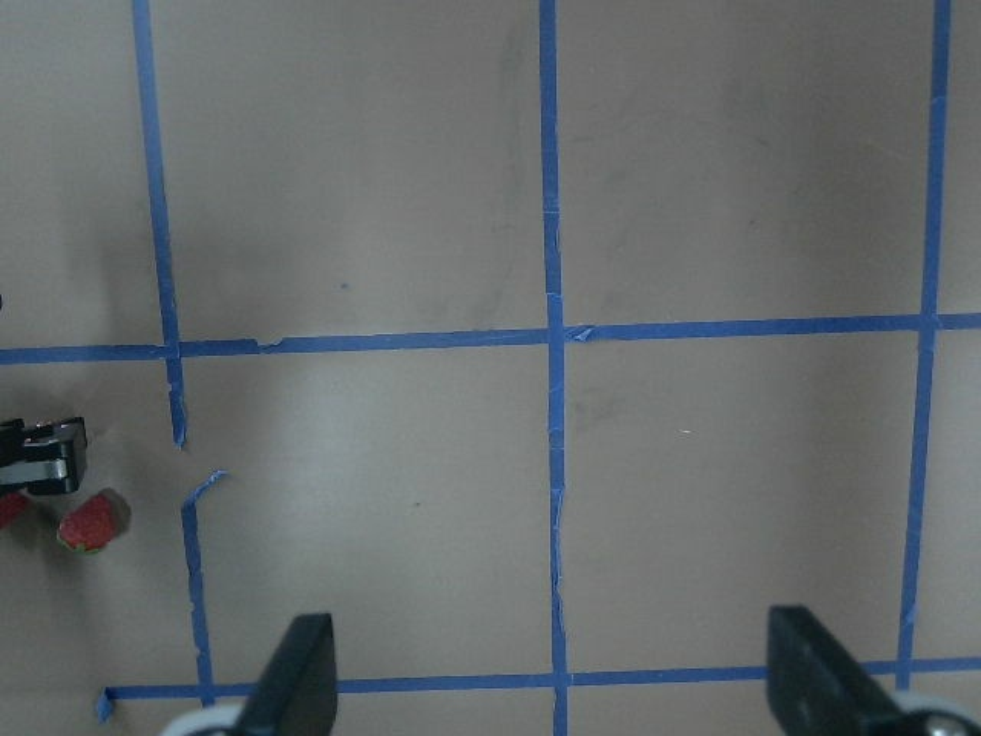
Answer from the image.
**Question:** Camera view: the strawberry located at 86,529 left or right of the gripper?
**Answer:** left

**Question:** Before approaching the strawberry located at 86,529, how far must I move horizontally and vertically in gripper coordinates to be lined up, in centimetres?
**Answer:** left by 26.9, then down by 7.1

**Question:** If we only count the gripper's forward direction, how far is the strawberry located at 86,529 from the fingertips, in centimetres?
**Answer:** 27.4

